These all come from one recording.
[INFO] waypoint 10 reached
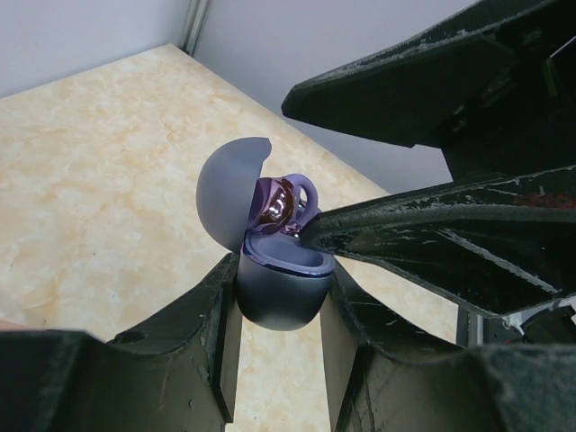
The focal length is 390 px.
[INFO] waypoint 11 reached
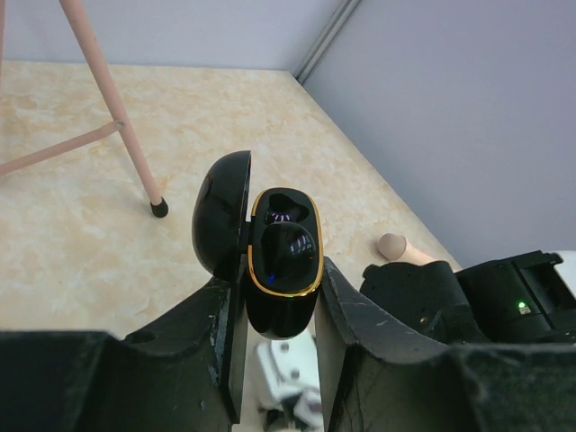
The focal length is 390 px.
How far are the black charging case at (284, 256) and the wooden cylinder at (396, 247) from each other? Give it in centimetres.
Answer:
60.0 cm
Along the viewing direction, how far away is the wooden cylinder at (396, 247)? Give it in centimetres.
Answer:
68.1 cm
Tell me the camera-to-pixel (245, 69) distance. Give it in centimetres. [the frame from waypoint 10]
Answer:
81.3 cm
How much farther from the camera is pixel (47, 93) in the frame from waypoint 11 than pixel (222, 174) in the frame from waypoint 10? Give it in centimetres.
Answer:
41.3 cm
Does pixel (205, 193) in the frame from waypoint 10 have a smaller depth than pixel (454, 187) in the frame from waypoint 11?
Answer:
Yes
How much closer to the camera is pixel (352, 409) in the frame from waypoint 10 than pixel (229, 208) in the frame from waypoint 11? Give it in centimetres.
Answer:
3.9 cm
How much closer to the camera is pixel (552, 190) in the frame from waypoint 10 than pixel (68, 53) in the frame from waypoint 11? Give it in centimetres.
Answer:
47.3 cm
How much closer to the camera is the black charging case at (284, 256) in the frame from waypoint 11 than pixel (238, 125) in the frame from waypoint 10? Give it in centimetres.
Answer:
57.7 cm
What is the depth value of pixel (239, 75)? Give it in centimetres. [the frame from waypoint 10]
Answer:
82.5 cm
